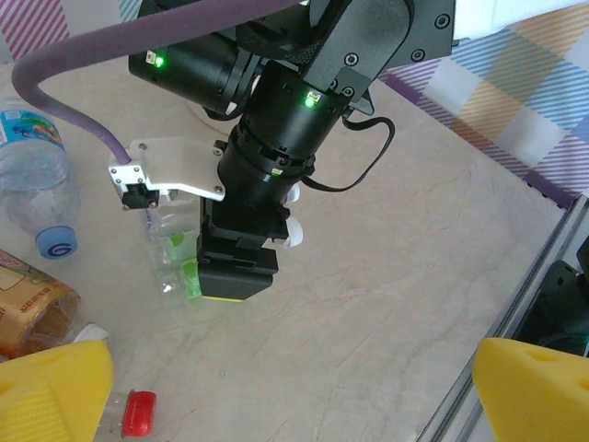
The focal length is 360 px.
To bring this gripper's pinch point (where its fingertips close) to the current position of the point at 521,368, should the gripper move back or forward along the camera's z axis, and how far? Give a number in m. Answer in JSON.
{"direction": "back", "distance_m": 0.017}

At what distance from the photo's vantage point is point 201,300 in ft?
1.20

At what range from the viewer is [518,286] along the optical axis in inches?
18.67

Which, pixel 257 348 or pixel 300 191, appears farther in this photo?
pixel 300 191

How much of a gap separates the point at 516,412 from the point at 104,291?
0.36 m

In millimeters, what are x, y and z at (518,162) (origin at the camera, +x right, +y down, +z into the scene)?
(445, -116, 694)

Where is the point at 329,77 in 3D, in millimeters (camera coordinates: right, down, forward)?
(20, -74, 185)

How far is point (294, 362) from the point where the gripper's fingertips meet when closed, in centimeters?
27.5

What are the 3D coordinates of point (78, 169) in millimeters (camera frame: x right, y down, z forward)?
(-253, -63, 431)

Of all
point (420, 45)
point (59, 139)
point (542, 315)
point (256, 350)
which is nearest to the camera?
point (420, 45)

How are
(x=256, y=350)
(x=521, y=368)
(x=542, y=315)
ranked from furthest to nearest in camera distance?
(x=542, y=315)
(x=256, y=350)
(x=521, y=368)

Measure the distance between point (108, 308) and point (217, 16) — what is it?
1.021 ft

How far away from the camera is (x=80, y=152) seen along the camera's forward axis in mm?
449

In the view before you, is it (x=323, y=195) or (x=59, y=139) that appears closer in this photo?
(x=59, y=139)

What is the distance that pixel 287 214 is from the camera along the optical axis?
0.926ft

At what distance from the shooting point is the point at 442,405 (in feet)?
1.16

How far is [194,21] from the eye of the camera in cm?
10.9

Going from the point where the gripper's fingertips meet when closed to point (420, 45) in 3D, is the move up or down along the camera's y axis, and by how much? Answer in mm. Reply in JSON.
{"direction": "up", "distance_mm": 121}

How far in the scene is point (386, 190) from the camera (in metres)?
0.53

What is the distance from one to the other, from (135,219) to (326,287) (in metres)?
0.23

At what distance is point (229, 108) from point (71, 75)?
453 millimetres

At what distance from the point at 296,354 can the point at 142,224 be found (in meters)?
0.22

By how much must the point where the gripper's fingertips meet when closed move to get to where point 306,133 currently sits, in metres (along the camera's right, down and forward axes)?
(0.010, -0.090, 0.130)

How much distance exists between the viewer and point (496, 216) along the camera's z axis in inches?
21.77

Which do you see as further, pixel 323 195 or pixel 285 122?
pixel 323 195

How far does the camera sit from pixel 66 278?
349 mm

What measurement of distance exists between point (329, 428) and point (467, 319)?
0.22 metres
